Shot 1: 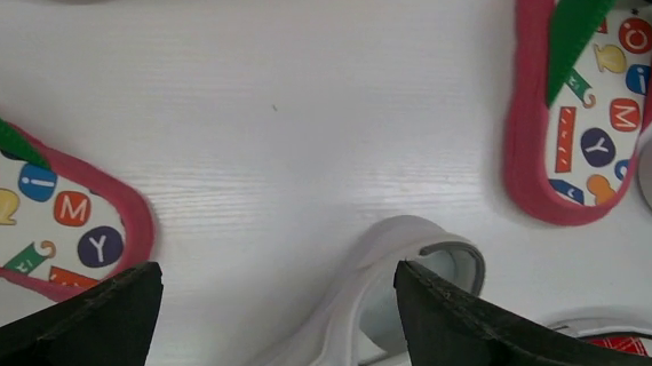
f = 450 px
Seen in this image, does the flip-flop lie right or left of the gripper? left
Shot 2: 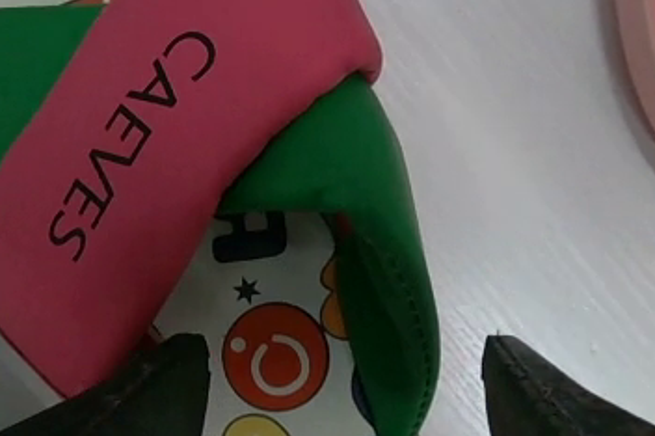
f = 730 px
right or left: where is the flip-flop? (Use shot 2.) left
